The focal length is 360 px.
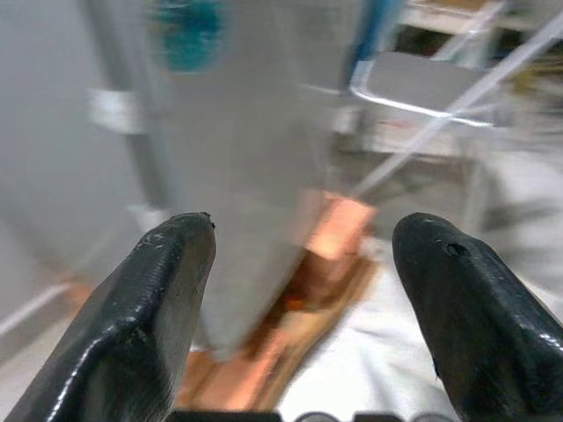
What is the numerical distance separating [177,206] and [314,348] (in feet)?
2.039

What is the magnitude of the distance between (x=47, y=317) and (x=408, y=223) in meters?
0.987

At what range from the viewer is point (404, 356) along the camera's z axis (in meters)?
0.835

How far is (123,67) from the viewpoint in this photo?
0.248 meters

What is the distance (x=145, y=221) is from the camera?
37.2 cm

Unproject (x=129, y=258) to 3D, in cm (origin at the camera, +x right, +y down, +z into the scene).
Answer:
(-3.0, 1.0, 7.1)

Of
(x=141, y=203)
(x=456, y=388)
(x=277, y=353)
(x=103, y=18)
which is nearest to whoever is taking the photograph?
(x=456, y=388)

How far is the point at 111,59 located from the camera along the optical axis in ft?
0.812

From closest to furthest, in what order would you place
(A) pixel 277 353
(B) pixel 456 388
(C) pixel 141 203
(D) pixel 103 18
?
(B) pixel 456 388 → (D) pixel 103 18 → (C) pixel 141 203 → (A) pixel 277 353

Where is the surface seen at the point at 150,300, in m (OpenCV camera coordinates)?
(-0.022, 0.015, 0.060)

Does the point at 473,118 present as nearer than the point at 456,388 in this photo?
No

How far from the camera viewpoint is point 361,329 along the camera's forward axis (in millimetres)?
876

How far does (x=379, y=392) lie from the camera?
77.5cm

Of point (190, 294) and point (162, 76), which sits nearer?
point (190, 294)

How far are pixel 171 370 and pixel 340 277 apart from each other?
82.4 centimetres

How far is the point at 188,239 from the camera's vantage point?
78mm

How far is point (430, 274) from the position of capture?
0.268 feet

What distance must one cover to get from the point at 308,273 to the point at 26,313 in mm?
645

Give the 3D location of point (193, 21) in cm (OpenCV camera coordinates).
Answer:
(-6.3, -13.0, 24.7)

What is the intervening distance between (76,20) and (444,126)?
0.797 metres

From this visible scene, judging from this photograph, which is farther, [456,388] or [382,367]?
[382,367]

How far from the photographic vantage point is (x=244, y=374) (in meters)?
0.713

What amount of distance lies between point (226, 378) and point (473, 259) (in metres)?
0.727
